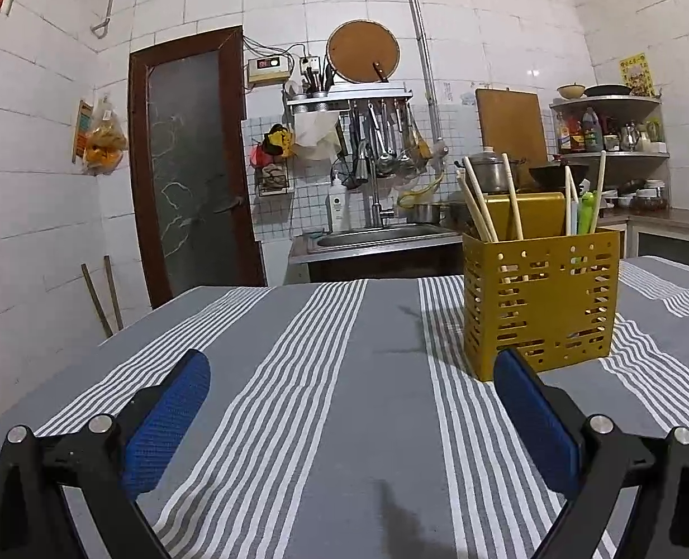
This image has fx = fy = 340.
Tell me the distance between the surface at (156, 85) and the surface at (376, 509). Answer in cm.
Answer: That's roughly 191.8 cm.
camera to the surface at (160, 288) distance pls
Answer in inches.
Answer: The camera is 63.7 in from the surface at (160, 288).
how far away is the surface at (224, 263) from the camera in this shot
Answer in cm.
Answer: About 162.7 cm.
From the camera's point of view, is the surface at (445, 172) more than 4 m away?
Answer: no
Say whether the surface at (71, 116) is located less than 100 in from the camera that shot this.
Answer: yes
